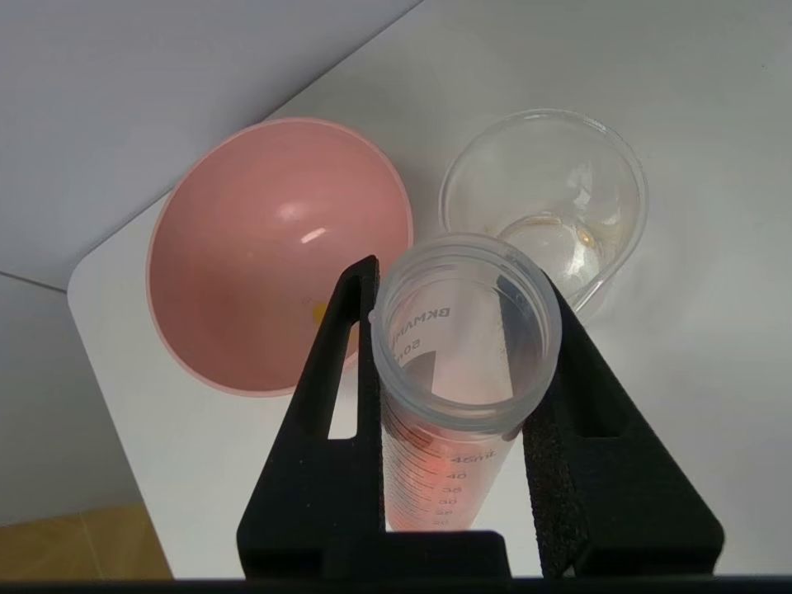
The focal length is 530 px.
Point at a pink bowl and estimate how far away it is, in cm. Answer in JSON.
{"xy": [289, 205], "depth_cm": 33.6}
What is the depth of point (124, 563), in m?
1.148
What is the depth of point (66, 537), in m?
1.207
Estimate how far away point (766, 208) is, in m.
0.288
